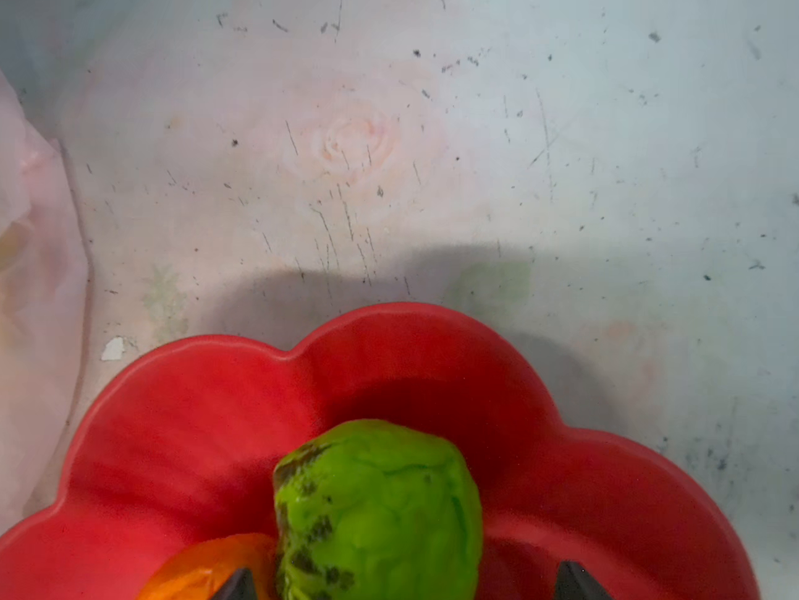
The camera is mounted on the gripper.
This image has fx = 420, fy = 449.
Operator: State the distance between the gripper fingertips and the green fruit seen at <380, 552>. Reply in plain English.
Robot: From the end effector fingertips to the green fruit seen at <380, 552> it is 12 millimeters.
